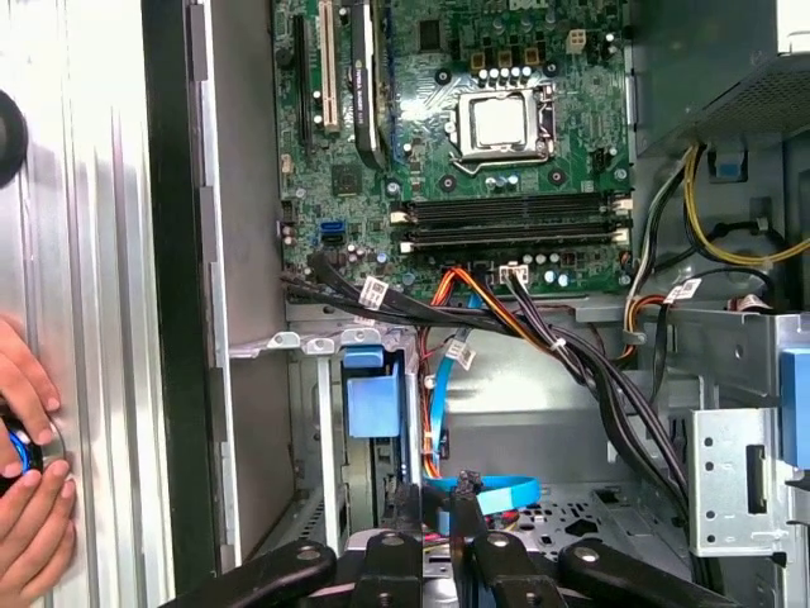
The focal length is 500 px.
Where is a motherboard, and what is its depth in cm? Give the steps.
Position in the image: (453, 129)
Opposite edges: (279, 149), (628, 149)
Apparent span = 628 − 279 = 349 px
Physical span ≈ 24.5 cm
Distance from the camera = focal length × physical span ÷ apparent span = 500 × 24.5 ÷ 349 = 35.1 cm
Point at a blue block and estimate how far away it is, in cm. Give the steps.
Position in the image: (372, 398)
Opposite edges: (372, 376), (374, 437)
Apparent span = √((374 − 372)² + (437 − 376)²) = 61 px
Physical span ≈ 2.7 cm
Distance from the camera = focal length × physical span ÷ apparent span = 500 × 2.7 ÷ 61 = 22.1 cm
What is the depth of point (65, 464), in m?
0.393
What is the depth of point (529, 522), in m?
0.329
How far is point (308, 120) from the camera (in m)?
0.354
